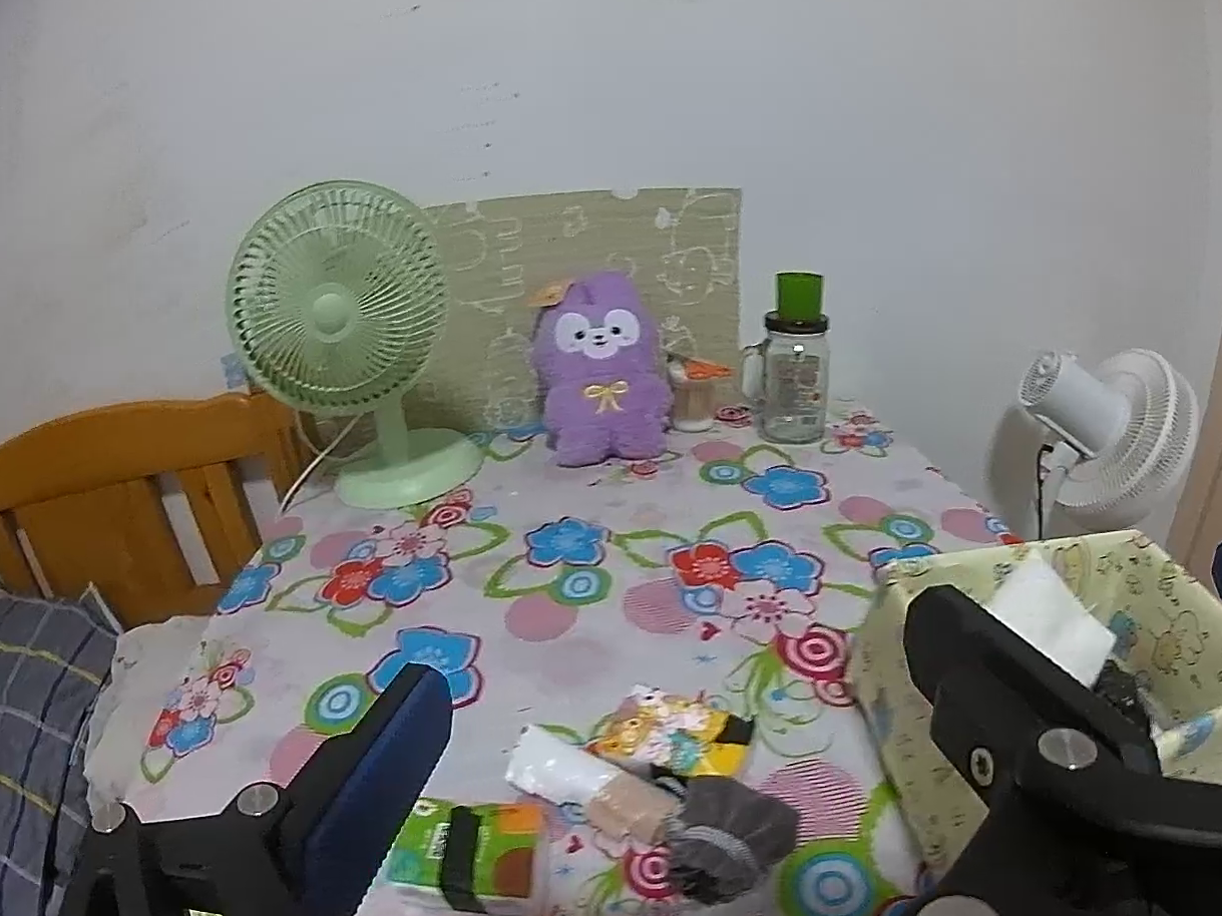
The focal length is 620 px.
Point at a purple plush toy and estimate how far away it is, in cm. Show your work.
Location: (602, 376)
Opposite edges: (538, 380), (663, 359)
Size in the image = sqrt((663 - 538)**2 + (380 - 359)**2) = 127 px
True size ~ 13.7 cm
Distance from the camera = focal length * true size / size in the image = 620 * 13.7 / 127 = 66.9 cm
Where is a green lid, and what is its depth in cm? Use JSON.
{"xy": [799, 297], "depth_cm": 62.1}
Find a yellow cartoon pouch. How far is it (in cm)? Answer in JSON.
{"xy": [683, 727], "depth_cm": 30.6}
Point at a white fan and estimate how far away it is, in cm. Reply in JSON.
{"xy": [1109, 426], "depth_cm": 72.6}
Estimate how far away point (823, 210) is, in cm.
70.8
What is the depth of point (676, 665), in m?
0.378
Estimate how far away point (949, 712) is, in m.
0.072
